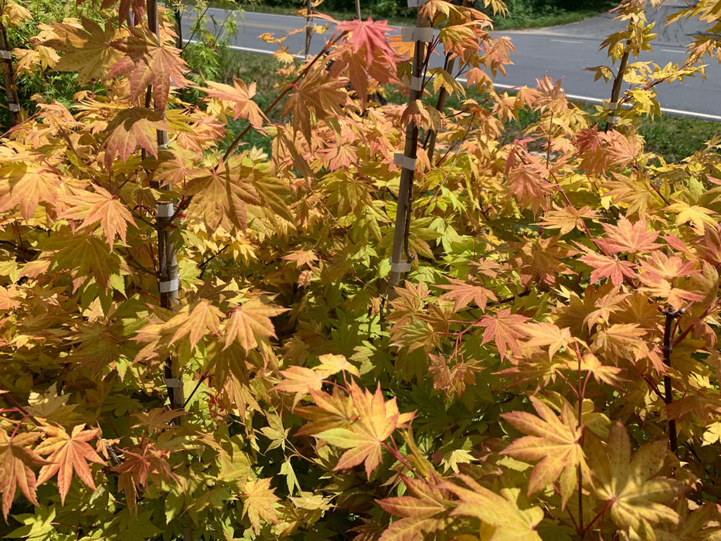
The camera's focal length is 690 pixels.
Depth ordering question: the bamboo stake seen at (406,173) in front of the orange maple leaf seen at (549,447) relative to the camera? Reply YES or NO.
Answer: NO
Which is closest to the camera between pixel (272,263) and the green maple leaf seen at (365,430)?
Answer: the green maple leaf seen at (365,430)
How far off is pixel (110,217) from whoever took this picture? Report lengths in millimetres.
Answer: 556 millimetres
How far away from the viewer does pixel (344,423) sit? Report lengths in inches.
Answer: 20.4 inches
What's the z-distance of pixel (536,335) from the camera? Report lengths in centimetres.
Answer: 55.4 centimetres
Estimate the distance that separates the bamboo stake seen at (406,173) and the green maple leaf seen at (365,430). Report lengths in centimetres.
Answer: 34.0 centimetres
